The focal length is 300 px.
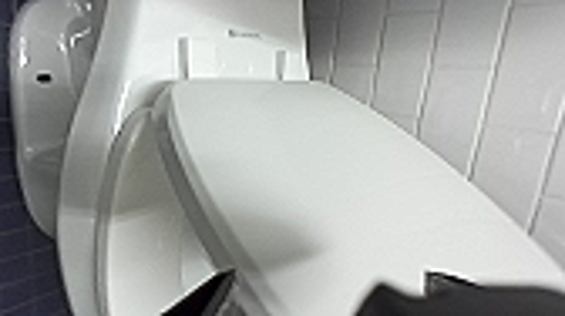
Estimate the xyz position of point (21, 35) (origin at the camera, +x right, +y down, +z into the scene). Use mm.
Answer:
(-387, -198, 452)

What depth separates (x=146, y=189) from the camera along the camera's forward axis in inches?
10.64

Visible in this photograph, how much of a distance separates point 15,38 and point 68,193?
0.363 metres

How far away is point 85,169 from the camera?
0.251 metres

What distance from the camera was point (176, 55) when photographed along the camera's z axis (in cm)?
27.1

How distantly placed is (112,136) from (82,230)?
0.088m

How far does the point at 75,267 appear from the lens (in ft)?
0.893

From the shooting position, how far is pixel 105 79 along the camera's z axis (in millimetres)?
249

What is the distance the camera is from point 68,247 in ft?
0.879

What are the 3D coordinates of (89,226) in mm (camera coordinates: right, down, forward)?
(-163, 52, 258)

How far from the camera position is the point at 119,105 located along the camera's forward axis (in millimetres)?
247

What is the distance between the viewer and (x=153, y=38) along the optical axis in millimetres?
255

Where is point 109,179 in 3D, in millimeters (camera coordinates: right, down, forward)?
(-141, 11, 252)

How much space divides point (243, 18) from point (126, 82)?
146 millimetres

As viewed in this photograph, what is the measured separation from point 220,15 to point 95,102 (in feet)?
0.471

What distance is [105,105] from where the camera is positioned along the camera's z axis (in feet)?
0.811
